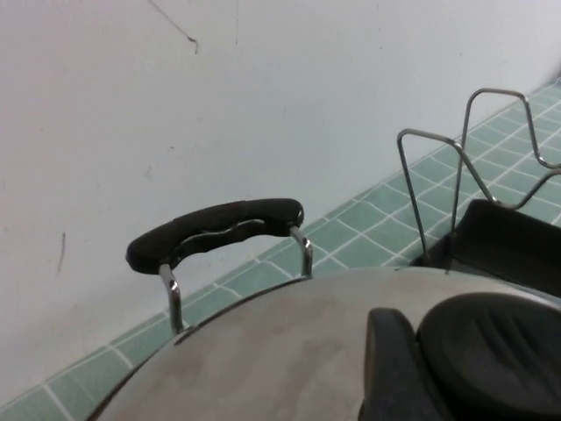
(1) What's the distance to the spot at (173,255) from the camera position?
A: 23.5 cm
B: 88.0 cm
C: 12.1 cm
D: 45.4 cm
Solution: A
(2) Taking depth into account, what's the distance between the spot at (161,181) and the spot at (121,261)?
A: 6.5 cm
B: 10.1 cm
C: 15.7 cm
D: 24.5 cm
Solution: A
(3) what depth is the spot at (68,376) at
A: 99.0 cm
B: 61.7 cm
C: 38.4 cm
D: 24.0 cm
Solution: C
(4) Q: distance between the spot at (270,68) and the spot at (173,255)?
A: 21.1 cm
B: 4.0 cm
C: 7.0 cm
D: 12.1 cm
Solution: A
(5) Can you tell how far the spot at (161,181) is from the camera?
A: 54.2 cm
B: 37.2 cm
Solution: B
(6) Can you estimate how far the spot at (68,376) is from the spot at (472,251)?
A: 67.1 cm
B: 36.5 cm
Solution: B
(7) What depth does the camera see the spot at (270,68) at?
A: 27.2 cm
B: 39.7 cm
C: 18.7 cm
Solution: B
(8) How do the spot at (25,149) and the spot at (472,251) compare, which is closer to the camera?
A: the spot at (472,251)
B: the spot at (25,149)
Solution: B
